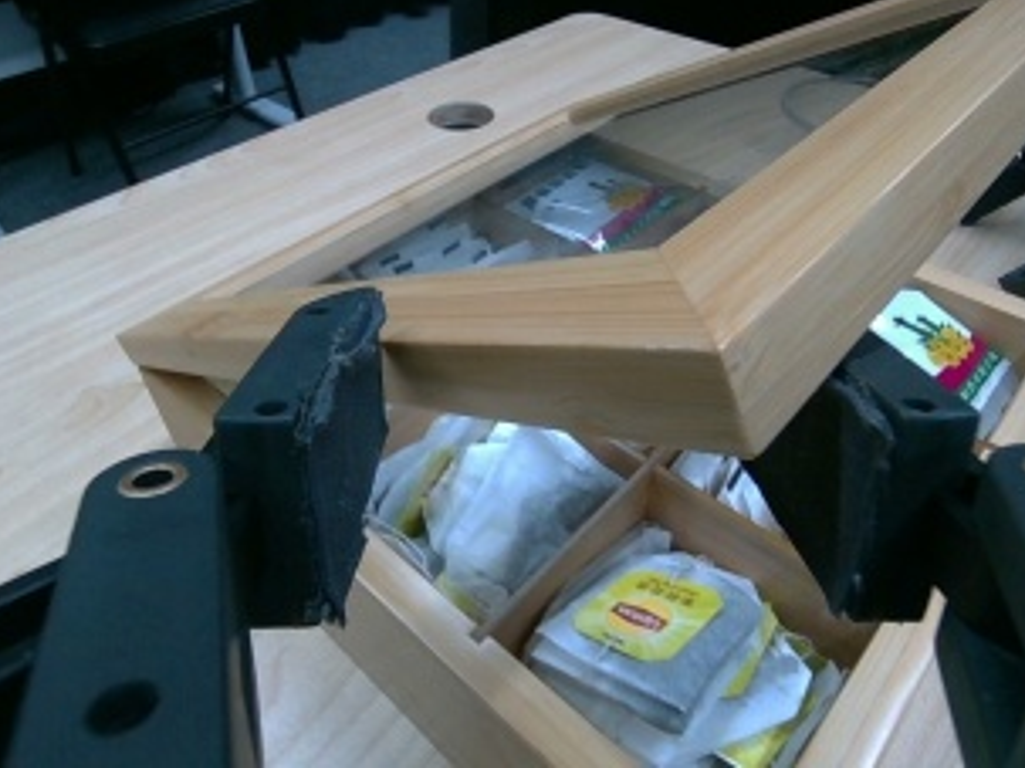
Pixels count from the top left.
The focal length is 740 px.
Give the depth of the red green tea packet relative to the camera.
Roughly 253 millimetres.

